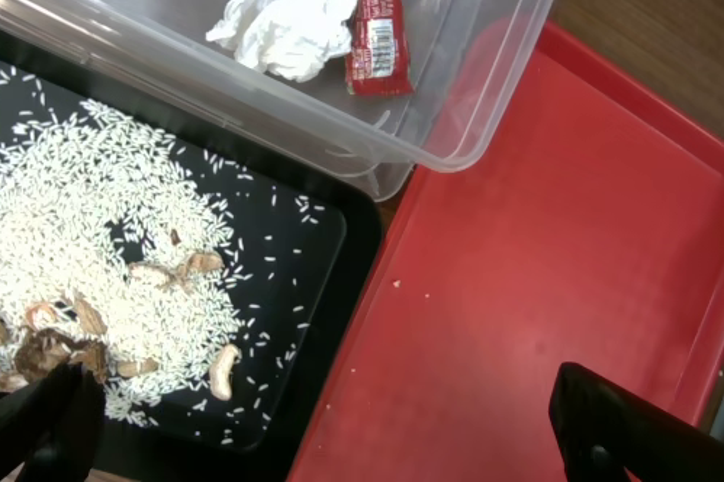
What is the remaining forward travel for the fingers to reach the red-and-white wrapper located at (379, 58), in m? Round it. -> 0.22 m.
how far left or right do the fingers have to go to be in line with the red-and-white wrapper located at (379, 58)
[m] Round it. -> Right by 0.03 m.
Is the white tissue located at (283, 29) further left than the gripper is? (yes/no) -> Yes.
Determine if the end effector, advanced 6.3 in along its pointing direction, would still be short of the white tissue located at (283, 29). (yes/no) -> Yes.
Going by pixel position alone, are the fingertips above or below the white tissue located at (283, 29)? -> Below.
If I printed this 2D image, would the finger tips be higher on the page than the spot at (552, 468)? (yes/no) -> Yes.
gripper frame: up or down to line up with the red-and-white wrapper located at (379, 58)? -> Up.
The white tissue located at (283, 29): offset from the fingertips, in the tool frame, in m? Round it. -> Left by 0.02 m, up by 0.05 m and forward by 0.21 m.
